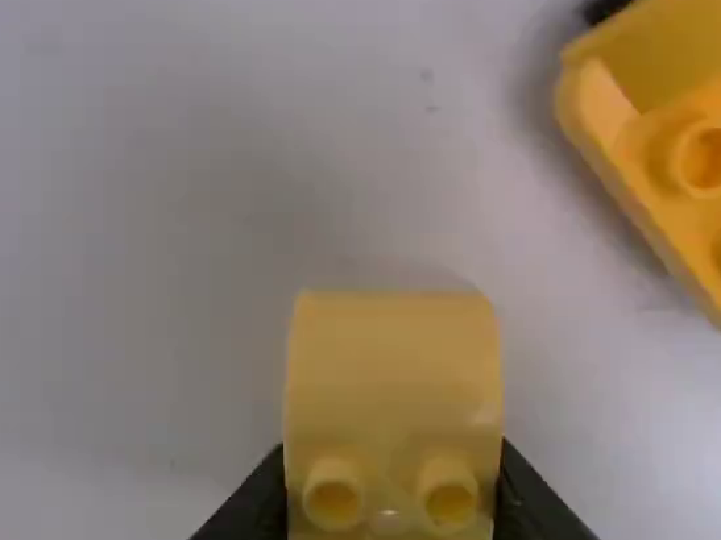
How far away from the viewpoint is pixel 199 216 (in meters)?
0.086

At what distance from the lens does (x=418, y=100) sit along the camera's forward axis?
8.0 centimetres

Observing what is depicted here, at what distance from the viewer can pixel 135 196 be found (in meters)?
0.085

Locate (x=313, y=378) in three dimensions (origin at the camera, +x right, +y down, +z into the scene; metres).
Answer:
(-0.006, 0.015, 0.071)

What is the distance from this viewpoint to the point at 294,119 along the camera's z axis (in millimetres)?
81

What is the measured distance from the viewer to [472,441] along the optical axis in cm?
7.0

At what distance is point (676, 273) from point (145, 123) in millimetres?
83

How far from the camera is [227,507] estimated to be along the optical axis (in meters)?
0.068

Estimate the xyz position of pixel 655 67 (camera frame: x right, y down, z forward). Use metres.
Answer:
(0.033, -0.023, 0.056)

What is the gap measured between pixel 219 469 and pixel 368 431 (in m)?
0.043

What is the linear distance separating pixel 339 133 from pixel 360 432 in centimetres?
4.5

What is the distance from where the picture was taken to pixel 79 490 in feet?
0.330

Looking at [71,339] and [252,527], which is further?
[71,339]

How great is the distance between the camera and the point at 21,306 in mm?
91

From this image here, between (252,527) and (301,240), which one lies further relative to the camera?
(301,240)
